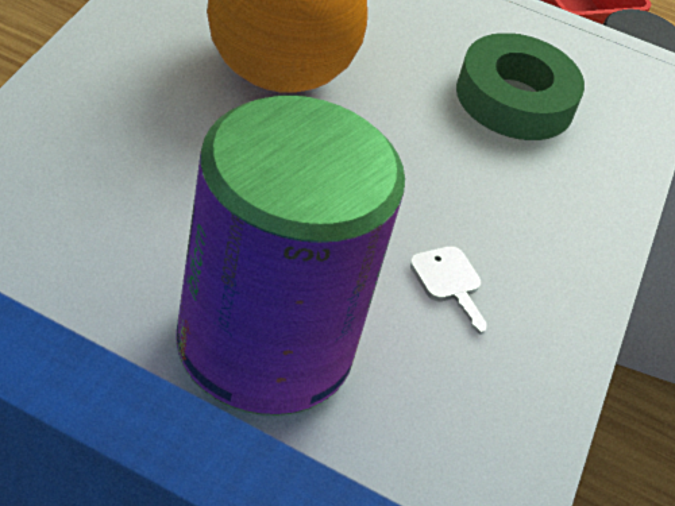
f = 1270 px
The straight-line distance between the can seen at x=285, y=251 and the key seen at x=448, y=279 is 15.3 cm.
Of point x=158, y=429 and the can seen at x=285, y=251, the camera is farther from the can seen at x=285, y=251.
In this photo, of point x=621, y=19 and point x=33, y=231, the more distant one is point x=621, y=19.
The key seen at x=448, y=279 lies at roughly 57.2 cm from the camera.
The distance separating point x=254, y=170 and point x=342, y=424 is roughly 12.4 cm.
